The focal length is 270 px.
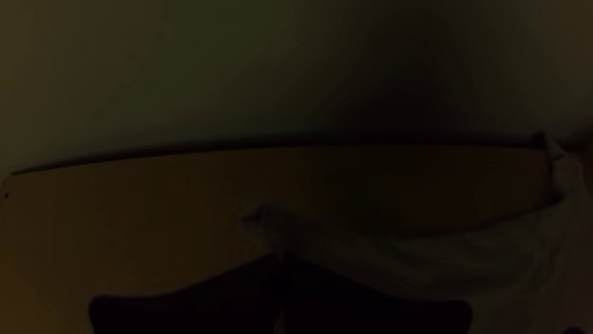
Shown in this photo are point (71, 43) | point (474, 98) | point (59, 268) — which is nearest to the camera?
point (71, 43)

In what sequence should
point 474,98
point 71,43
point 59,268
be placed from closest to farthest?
point 71,43
point 59,268
point 474,98

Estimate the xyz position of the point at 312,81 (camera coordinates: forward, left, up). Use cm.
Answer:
(20.2, -1.3, 6.6)

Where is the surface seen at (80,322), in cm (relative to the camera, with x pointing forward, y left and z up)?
(13.9, 17.1, -12.1)

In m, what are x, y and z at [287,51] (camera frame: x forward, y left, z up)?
(0.174, 0.005, 0.079)

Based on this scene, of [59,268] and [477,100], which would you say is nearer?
[59,268]

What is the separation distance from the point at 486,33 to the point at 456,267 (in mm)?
194

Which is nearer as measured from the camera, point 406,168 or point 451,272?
point 451,272

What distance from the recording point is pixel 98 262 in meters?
0.168

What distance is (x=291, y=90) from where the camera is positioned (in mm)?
208

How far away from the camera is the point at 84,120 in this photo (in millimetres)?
183

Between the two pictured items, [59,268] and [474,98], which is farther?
[474,98]

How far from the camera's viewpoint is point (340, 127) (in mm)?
256

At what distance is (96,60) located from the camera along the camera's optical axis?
14.2 cm

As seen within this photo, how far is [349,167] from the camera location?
0.235m

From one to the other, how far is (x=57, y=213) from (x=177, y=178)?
13.5 centimetres

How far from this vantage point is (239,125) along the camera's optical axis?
23.3 centimetres

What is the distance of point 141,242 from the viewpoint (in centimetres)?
18.3

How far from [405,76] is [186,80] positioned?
172 mm

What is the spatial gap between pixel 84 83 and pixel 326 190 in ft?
0.698

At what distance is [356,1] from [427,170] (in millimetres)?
167

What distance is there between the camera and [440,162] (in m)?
0.249

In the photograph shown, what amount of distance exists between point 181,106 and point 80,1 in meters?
0.118
